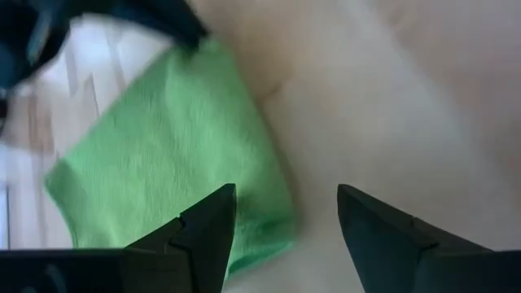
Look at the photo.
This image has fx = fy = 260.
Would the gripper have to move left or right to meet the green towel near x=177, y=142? Left.
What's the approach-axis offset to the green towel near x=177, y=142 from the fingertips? About 61 millimetres.
